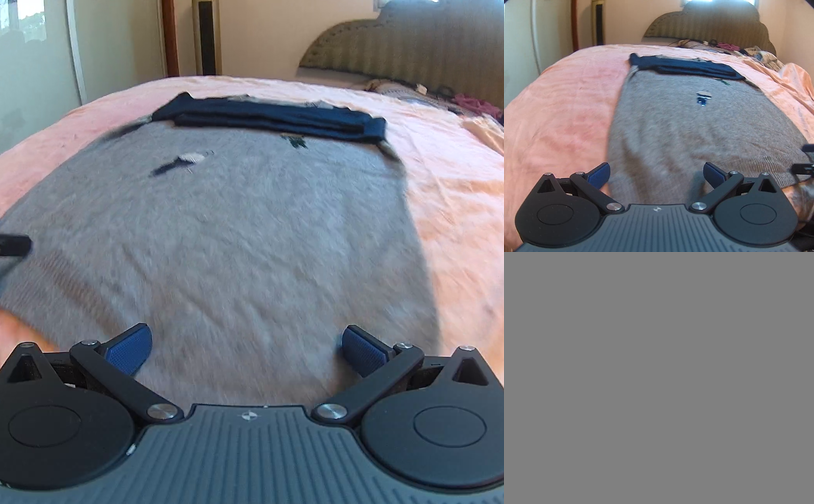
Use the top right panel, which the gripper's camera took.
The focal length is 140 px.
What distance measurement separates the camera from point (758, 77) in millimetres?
505

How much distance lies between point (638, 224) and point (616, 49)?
74.9cm

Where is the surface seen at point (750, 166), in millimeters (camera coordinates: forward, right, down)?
(160, 126, 50)

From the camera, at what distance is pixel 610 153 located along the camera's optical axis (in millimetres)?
171

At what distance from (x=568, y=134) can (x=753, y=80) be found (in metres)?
0.593

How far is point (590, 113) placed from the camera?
0.746ft

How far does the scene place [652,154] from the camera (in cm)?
17.2

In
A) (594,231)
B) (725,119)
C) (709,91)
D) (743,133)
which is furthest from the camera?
(709,91)

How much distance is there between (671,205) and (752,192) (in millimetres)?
48

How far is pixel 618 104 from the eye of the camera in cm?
24.7

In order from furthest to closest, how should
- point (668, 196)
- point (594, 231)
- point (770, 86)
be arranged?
point (770, 86), point (668, 196), point (594, 231)

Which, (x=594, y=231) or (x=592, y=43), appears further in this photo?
(x=592, y=43)

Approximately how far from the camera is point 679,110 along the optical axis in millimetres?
247

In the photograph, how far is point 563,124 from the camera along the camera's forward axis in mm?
203

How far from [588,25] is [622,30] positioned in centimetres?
38.2

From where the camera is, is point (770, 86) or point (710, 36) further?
point (710, 36)

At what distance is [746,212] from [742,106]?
293 millimetres

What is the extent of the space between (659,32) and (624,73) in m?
1.226

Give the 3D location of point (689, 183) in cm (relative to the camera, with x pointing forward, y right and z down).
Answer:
(14.5, 3.5, 5.8)

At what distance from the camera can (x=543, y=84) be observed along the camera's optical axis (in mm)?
318

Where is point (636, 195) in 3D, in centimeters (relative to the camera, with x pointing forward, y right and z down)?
(13.2, -2.0, 6.5)

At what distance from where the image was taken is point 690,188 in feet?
0.459

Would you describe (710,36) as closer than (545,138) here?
No
